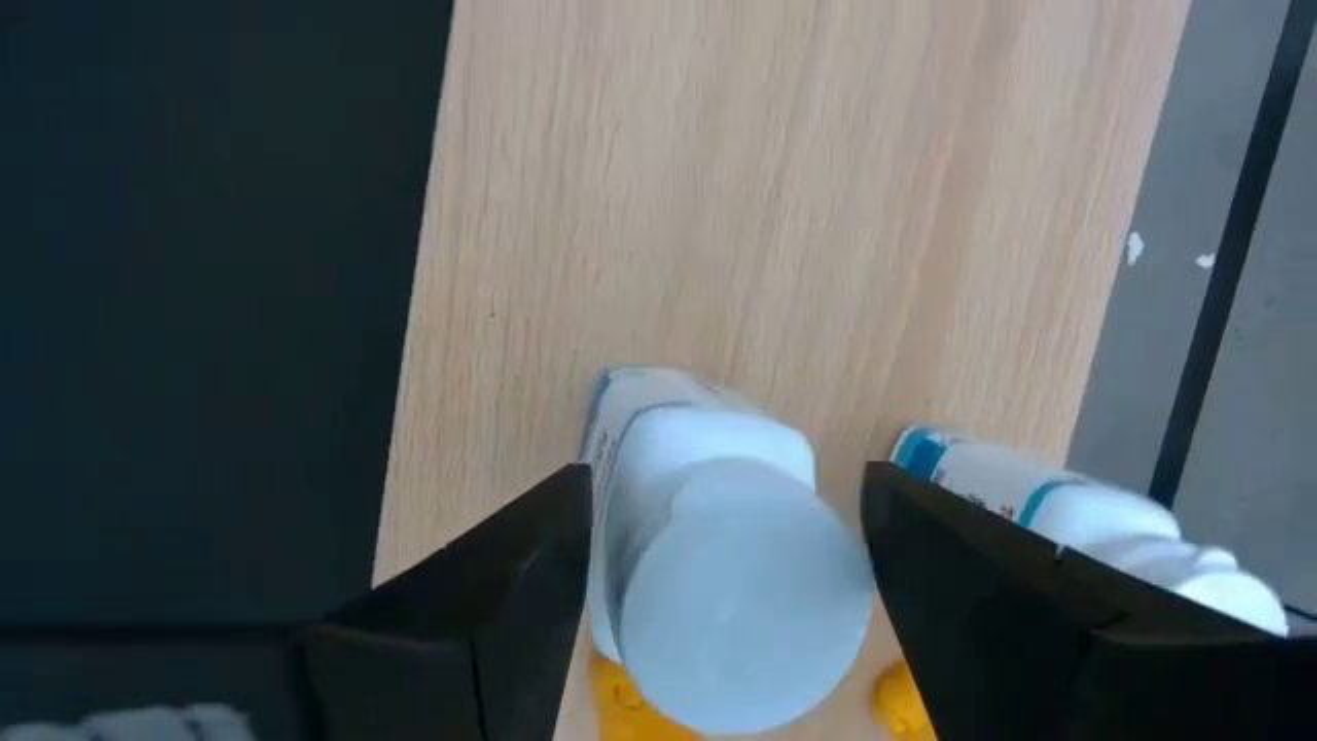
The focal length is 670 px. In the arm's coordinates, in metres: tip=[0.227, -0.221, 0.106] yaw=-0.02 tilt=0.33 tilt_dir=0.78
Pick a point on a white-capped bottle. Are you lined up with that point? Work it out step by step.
White-capped bottle: at (731, 577)
Where the gripper would land: (726, 487)
Offset right in the image ~ -0.007 m
Offset up in the image ~ -0.005 m
Image right, in the arm's axes = (cos(yaw), sin(yaw)) = (cos(-0.02), sin(-0.02)) = (1.000, -0.020)
Image up, in the arm's axes = (-sin(yaw), cos(yaw)) = (0.020, 1.000)
Move = offset right * image right + offset up * image up = -0.007 * (1.000, -0.020) + (-0.005) * (0.020, 1.000) = (-0.007, -0.005) m
Target = tip + move = (0.227, -0.221) + (-0.007, -0.005) = (0.220, -0.226) m
Distance to move = sqrt((-0.007)**2 + (-0.005)**2) = 0.009 m
Lined up (within 0.02 m)? 0.009 < 0.02, so yes
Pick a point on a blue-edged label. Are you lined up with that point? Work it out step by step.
Blue-edged label: at (988, 474)
Where the gripper would land: (726, 487)
Offset right in the image ~ 0.075 m
Offset up in the image ~ -0.010 m
Image right, in the arm's axes = (cos(yaw), sin(yaw)) = (cos(-0.02), sin(-0.02)) = (1.000, -0.020)
Image up, in the arm's axes = (-sin(yaw), cos(yaw)) = (0.020, 1.000)
Move = offset right * image right + offset up * image up = 0.075 * (1.000, -0.020) + (-0.010) * (0.020, 1.000) = (0.075, -0.011) m
Target = tip + move = (0.227, -0.221) + (0.075, -0.011) = (0.302, -0.232) m
Distance to move = sqrt(0.075**2 + (-0.011)**2) = 0.076 m
Lined up (within 0.02 m)? 0.076 >= 0.02, so no
